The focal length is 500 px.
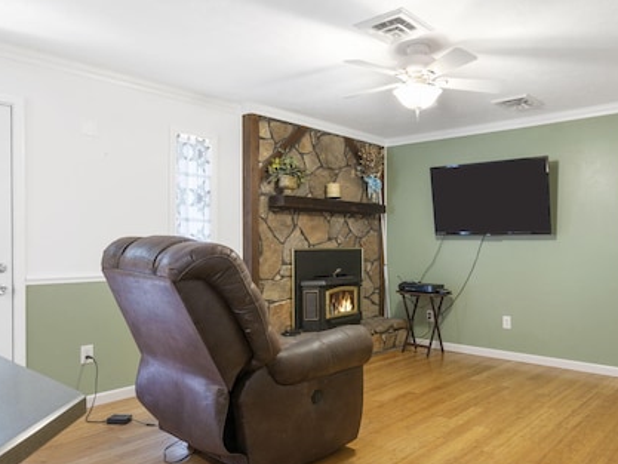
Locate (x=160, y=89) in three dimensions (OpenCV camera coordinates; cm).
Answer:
(-114, -111, 421)

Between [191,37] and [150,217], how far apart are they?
4.87 feet

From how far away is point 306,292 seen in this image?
16.2 feet

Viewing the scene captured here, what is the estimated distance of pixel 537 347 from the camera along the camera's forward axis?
464 centimetres

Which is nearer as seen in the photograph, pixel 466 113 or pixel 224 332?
pixel 224 332

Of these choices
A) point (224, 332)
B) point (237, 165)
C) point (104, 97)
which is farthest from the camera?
point (237, 165)

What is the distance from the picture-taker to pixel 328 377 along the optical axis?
101 inches

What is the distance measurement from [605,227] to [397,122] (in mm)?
2243

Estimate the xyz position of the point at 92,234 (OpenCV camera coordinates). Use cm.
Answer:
(-153, 3, 384)

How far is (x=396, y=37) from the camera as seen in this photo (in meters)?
2.95

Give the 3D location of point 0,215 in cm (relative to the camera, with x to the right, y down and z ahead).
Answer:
(-193, -9, 348)

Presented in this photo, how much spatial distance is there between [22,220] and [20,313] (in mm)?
607

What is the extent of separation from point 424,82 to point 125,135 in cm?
227

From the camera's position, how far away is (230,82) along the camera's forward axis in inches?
160

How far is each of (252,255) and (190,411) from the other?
225 cm

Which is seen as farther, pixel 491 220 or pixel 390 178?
pixel 390 178

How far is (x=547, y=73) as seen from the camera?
11.6 ft

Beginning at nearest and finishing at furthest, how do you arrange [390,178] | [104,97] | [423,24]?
1. [423,24]
2. [104,97]
3. [390,178]

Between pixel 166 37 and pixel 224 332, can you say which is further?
pixel 166 37

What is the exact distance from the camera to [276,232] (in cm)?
485

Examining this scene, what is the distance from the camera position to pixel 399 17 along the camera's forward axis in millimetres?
2679

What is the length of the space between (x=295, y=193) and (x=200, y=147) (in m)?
1.01

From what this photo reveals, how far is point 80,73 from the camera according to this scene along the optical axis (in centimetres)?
381
